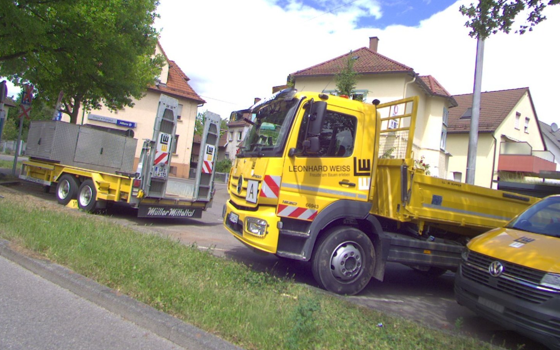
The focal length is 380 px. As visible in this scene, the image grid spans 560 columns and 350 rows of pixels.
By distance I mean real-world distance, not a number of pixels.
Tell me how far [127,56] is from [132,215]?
5.68 meters

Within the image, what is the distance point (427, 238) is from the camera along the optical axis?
6141mm

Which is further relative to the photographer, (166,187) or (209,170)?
(209,170)

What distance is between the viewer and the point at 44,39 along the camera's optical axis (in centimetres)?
1182

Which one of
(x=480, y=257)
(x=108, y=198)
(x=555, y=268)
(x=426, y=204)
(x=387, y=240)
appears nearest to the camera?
(x=555, y=268)

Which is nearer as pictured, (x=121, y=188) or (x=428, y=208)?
(x=428, y=208)

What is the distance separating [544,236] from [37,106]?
16.5 metres

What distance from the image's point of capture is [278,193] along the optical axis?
493 centimetres

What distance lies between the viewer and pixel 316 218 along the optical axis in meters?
5.14

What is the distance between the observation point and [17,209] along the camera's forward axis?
7.07 m

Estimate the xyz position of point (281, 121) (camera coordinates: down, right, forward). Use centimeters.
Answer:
(-96, 2, 712)

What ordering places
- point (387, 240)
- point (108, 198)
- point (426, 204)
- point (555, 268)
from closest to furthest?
point (555, 268) → point (387, 240) → point (426, 204) → point (108, 198)

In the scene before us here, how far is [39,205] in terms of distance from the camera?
8756 mm

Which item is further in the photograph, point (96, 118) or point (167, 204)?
point (96, 118)

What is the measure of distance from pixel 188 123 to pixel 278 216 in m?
34.6

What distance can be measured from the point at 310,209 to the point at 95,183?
604 centimetres

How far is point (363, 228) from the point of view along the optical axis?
5.60 meters

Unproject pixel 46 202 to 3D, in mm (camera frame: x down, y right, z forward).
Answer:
(610, -5380, 8977)

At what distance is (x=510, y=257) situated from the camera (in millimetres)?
4172

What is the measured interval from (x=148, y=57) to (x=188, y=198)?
15.5 meters

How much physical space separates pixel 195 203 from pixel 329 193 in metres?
5.32

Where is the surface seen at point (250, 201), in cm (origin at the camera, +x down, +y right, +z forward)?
(36, -42, 543)

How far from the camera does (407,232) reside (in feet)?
20.8
